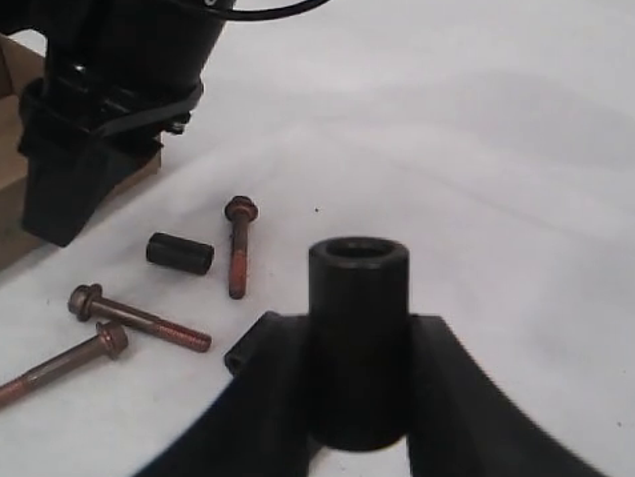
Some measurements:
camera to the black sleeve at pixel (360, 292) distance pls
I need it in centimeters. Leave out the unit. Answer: 10.6
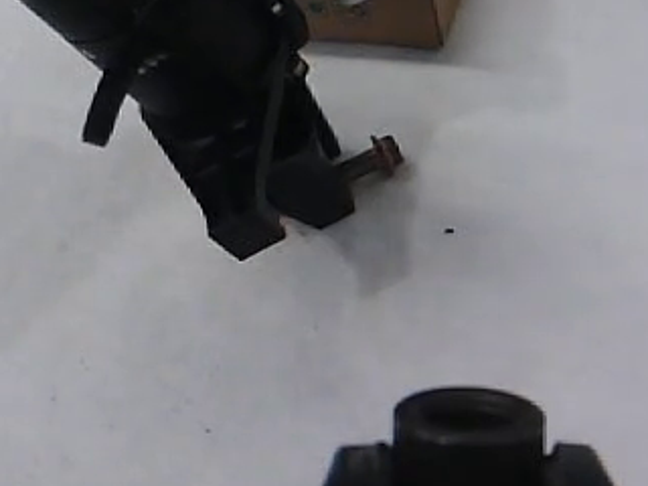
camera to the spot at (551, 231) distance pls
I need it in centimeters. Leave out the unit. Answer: 41.9
